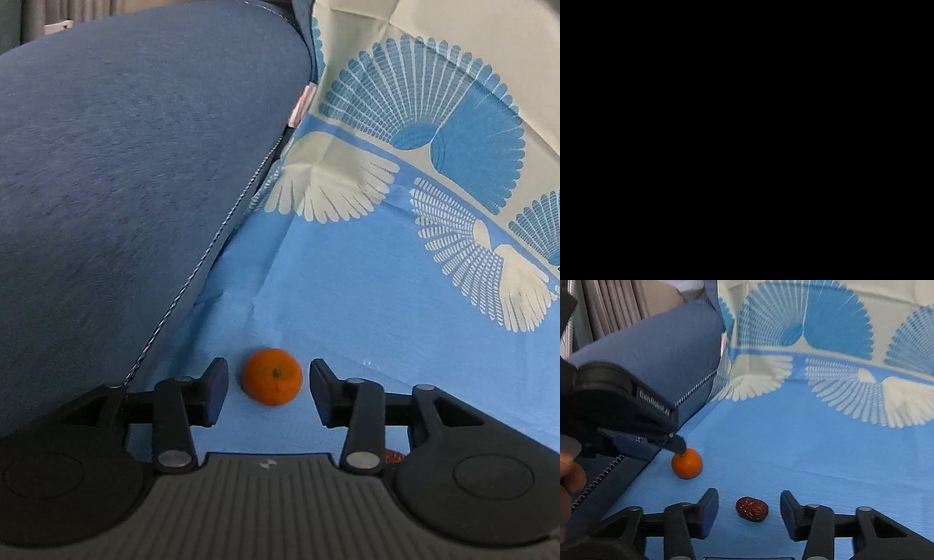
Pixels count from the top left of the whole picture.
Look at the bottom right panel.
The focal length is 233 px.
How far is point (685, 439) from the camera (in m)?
0.328
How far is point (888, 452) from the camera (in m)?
0.264
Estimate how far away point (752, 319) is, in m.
0.414
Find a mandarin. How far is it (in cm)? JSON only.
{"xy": [686, 463], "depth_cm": 26.9}
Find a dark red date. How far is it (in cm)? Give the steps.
Location: (751, 508)
Edges: (735, 504), (768, 514)
Size in the image = √((768 − 735)² + (514 − 504)²) = 34 px
Real size ≈ 3.5 cm
Depth = focal length × real size ÷ size in the image = 233 × 3.5 ÷ 34 = 24.0 cm
